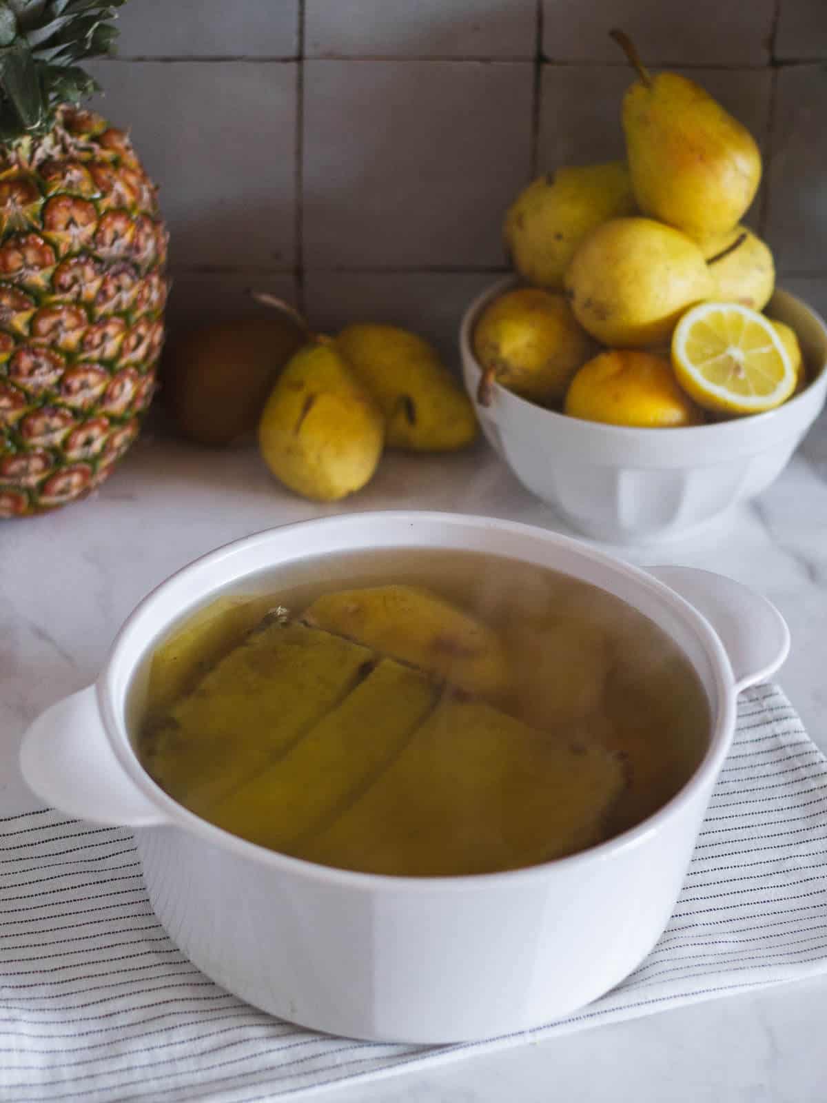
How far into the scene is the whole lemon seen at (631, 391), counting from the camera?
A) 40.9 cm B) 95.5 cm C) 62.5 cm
B)
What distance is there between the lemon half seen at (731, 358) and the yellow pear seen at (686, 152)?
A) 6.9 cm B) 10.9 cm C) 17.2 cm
B)
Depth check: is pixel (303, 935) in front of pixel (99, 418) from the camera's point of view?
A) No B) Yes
B)
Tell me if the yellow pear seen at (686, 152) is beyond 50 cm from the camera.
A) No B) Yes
B)
